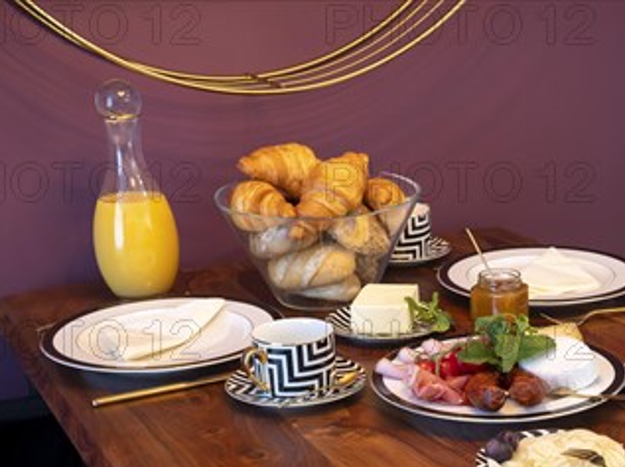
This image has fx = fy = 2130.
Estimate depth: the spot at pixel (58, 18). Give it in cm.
256cm.
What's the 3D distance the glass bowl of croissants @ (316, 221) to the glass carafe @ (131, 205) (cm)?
24cm.
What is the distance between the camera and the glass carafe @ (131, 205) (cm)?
249cm.
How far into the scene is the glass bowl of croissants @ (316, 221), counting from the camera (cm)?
240cm.
